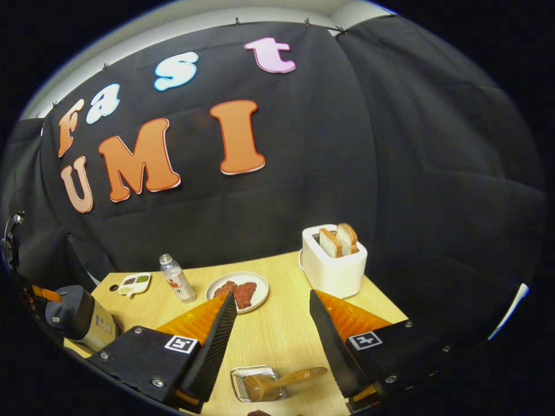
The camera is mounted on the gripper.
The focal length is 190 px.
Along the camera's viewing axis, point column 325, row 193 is 76.0 centimeters out.
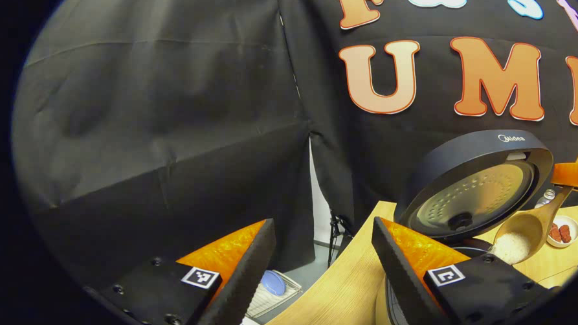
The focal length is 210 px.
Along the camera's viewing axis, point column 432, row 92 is 55.3 centimeters out.
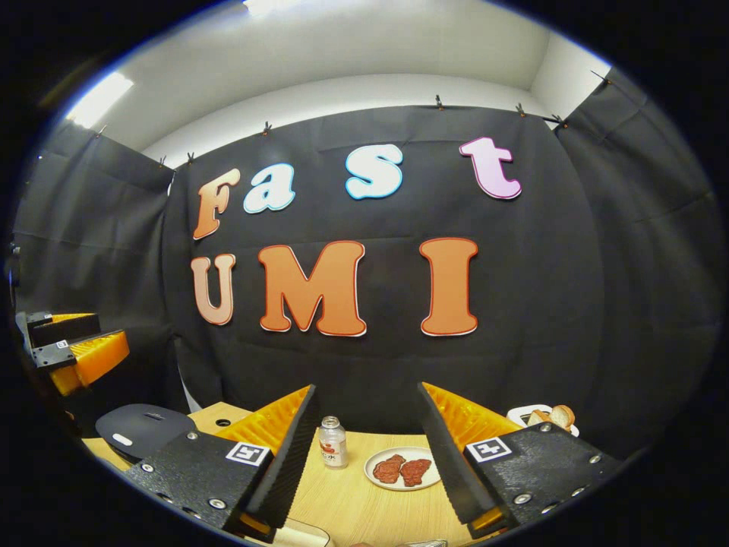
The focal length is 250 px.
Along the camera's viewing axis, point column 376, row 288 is 71.3 centimeters out.
